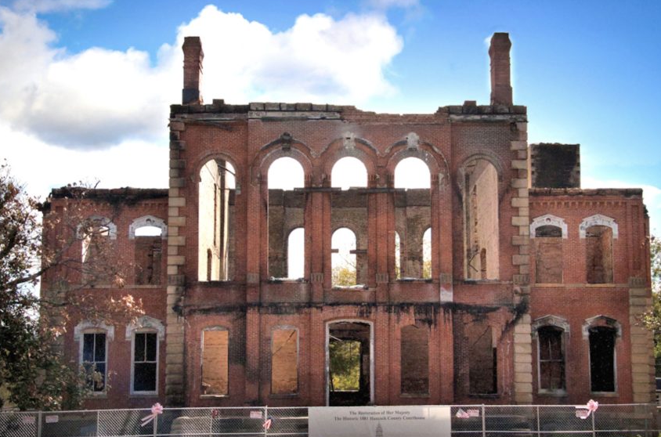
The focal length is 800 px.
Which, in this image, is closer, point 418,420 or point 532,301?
point 418,420

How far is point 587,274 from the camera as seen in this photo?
31.4 m

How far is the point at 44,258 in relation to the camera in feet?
72.8

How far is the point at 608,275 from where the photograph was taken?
29.3m

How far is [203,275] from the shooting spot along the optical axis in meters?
27.8

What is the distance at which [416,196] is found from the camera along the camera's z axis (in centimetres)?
3635

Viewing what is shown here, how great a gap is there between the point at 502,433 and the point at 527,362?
2.78m

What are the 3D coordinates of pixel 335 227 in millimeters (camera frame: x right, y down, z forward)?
(232, 405, 36010)

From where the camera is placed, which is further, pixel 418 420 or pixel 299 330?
pixel 299 330

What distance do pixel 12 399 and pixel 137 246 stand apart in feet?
32.1

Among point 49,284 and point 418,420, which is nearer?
point 418,420

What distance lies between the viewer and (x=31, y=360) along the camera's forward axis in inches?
858

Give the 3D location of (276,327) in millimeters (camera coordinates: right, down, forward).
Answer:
(-1743, 3504, 25729)

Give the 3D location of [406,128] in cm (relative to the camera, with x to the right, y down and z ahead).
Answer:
(251, -300, 2662)

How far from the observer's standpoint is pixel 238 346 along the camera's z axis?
1012 inches

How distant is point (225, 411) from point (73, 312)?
7.39m

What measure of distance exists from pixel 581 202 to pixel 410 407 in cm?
1158

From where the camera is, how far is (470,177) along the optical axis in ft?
109

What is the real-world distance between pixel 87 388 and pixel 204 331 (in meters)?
4.09

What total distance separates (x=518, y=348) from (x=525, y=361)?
0.47m

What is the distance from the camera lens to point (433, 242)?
1034 inches
